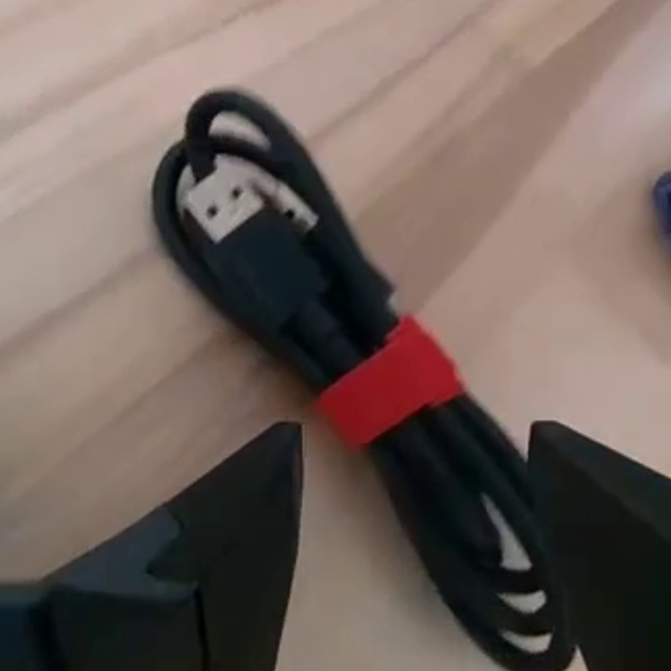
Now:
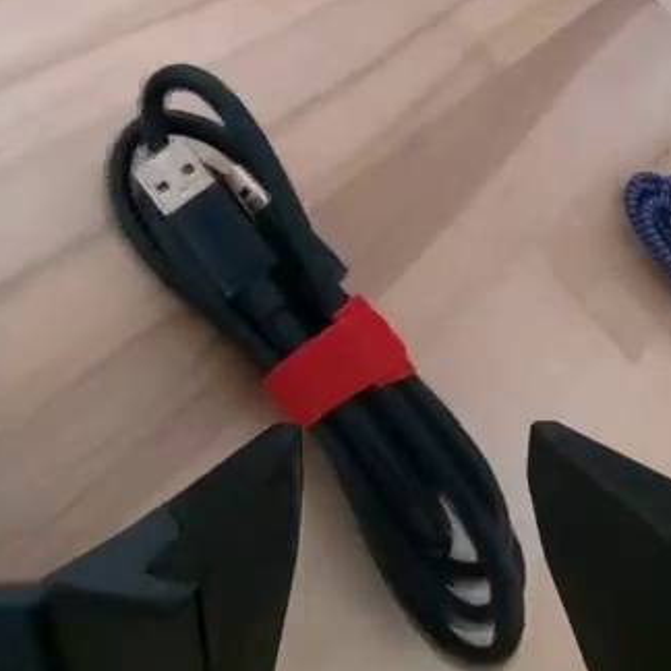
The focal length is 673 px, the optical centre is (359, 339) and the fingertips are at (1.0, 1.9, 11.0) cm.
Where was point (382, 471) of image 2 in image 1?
[436, 490]
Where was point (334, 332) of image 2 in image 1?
[386, 354]
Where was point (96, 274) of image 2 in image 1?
[147, 297]
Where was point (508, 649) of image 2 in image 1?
[564, 655]
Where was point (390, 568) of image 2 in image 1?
[441, 579]
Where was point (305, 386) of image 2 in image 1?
[359, 408]
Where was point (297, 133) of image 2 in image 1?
[336, 144]
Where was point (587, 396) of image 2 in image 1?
[623, 399]
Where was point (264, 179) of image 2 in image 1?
[309, 199]
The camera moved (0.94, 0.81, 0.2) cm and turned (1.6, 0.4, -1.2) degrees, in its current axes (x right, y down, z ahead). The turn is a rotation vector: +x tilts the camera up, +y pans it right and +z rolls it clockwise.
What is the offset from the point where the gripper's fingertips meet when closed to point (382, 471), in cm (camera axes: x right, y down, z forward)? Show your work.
In image 1: (436, 490)
Lens distortion: small
With the camera's turn undone = (436, 490) rotated by (-1.6, -0.4, 1.2) degrees = (428, 511)
Disparity in x = 428 - 382 = 46 px
Pixels from centre = 428 - 359 = 69 px
Depth = (focal length · move right - pixels from centre · move ahead) / disparity = (673 · 0.94 - 69 · 0.2) / 46 = (632.62 - 13.8) / 46 = 618.82 / 46 = 13.5 cm
Right of the camera = (x - centre x) · depth / focal length = (382 - 359) · 13.5 / 673 = 0.5 cm
Down from the camera = (y - centre y) · depth / focal length = (471 - 339) · 13.5 / 673 = 2.6 cm
Offset = (right, down, depth) - fingertips = (0.5, 2.6, 13.5) - (1.0, 1.9, 11.0) = (-0.5, 0.7, 2.5) cm
If I closed now, would that point be between the fingertips? no
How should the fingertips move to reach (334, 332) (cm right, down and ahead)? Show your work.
In image 1: (386, 354)
Lens distortion: small
With the camera's turn undone = (386, 354) rotated by (-1.6, -0.4, 1.2) degrees = (381, 373)
Disparity in x = 381 - 334 = 47 px
Pixels from centre = 381 - 359 = 22 px
Depth = (focal length · move right - pixels from centre · move ahead) / disparity = (673 · 0.94 - 22 · 0.2) / 47 = (632.62 - 4.4) / 47 = 628.22 / 47 = 13.4 cm
Right of the camera = (x - centre x) · depth / focal length = (334 - 359) · 13.4 / 673 = -0.5 cm
Down from the camera = (y - centre y) · depth / focal length = (332 - 339) · 13.4 / 673 = -0.1 cm
Offset = (right, down, depth) - fingertips = (-0.5, -0.1, 13.4) - (1.0, 1.9, 11.0) = (-1.5, -2.0, 2.4) cm
If I closed now, would that point be between the fingertips? no
